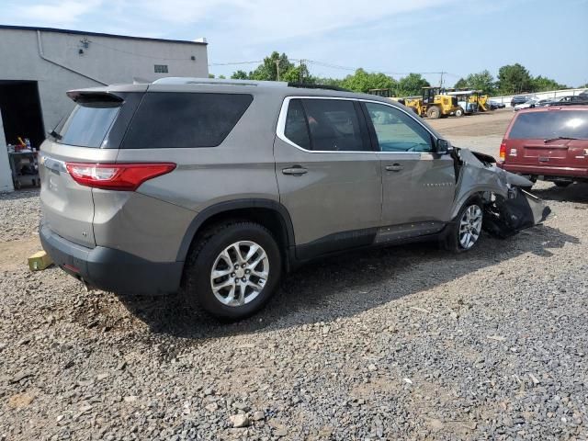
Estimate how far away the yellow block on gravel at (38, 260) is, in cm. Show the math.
Endpoints: (28, 266), (49, 256)
Real span ≈ 23.7 cm
Apparent span = √((49 − 28)² + (266 − 256)²) = 23 px
Focal length ≈ 490 px
Depth = focal length × real span ÷ apparent span = 490 × 23.7 ÷ 23 = 504.9 cm
